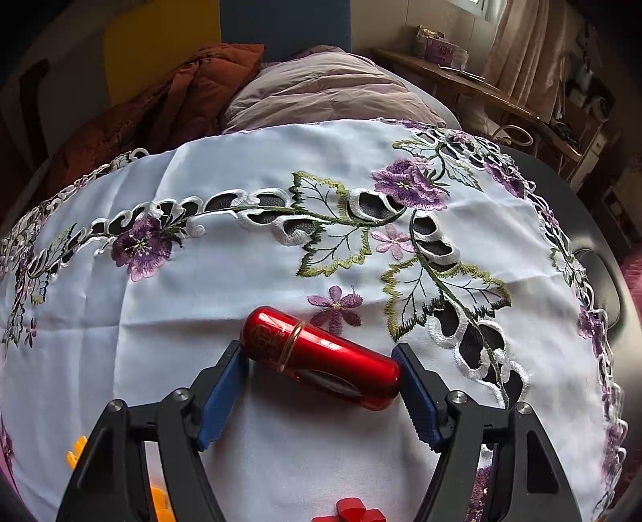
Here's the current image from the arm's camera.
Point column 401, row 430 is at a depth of 9.6 cm.
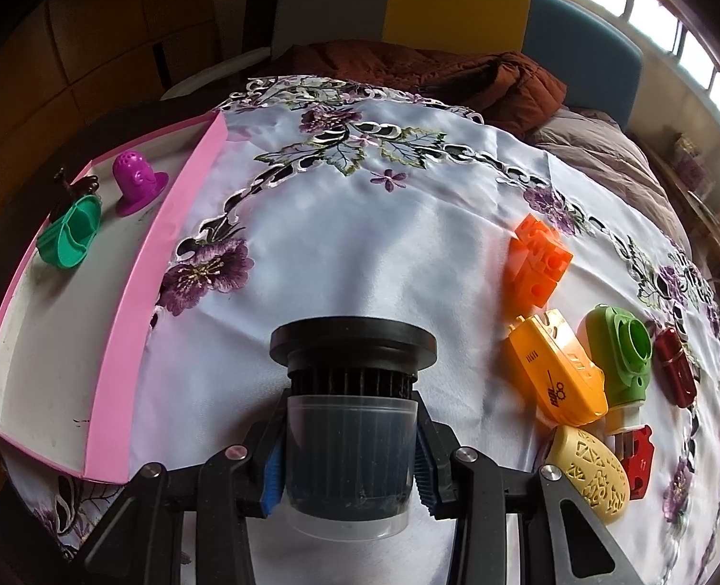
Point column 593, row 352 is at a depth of 12.3 cm.
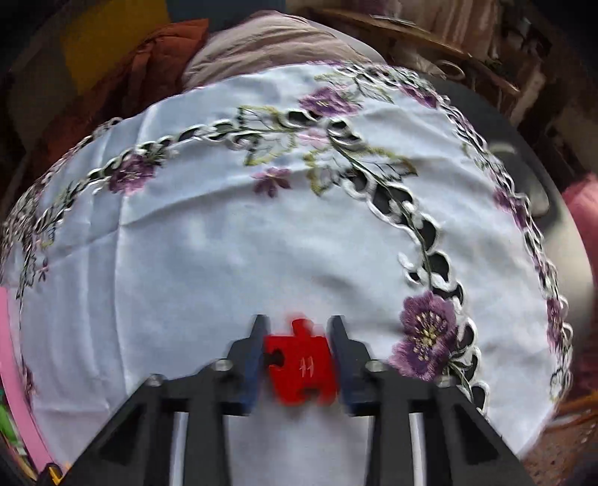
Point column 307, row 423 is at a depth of 10.3 cm.
